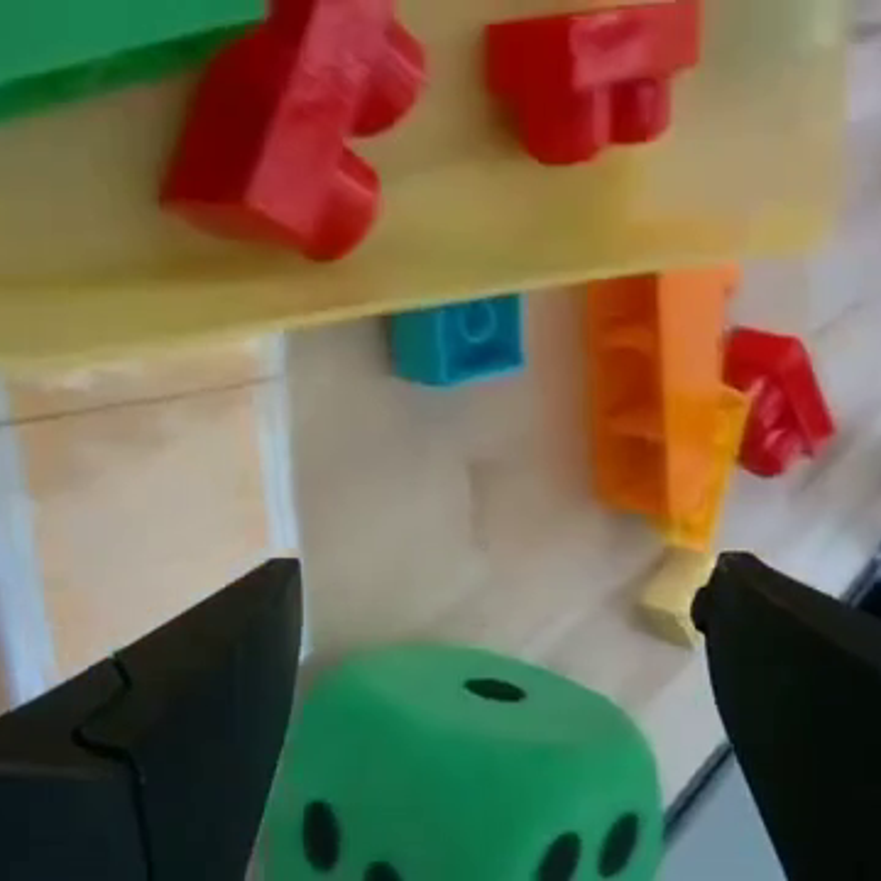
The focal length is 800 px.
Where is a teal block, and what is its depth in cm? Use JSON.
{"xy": [456, 343], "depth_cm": 21.7}
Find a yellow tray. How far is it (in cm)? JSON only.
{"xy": [25, 260], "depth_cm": 15.8}
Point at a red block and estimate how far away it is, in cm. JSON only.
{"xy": [581, 69], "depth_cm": 20.8}
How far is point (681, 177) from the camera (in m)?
0.270
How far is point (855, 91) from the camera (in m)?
0.381
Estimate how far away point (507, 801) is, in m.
0.175
